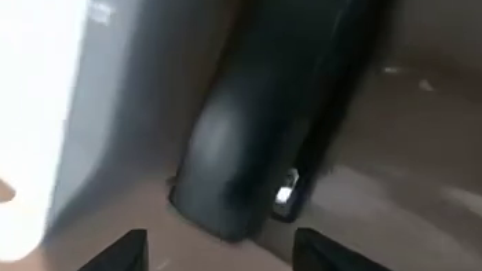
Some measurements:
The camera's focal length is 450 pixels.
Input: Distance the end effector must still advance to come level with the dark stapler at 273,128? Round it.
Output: 0.03 meters
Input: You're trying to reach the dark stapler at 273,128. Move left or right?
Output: right
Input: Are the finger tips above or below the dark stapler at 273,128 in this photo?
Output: below
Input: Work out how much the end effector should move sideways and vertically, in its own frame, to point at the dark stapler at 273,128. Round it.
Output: right by 0.01 meters, up by 0.02 meters
